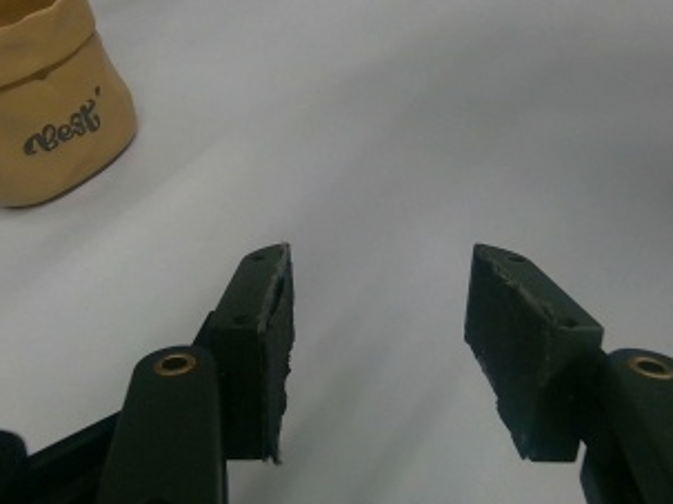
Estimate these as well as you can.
> Work out how far the point at column 254, row 192 is from the camera's viewpoint. (Unit: centimeters) Digits only.
22.9
> Camera-to-point at column 432, row 389 range, in centimeters? Digits only.
18.0
> Need depth of the point at column 625, row 252 from the camera. (Unit: centimeters) Digits only.
21.6
> Find out if the point at column 440, row 61 is farther than 50 centimetres from the camera
Write 1 for yes and 0 for no.
0
> Work out how far the point at column 445, row 360 is from the point at column 463, row 274. (Unit: centimeters) Digits only.
4.1
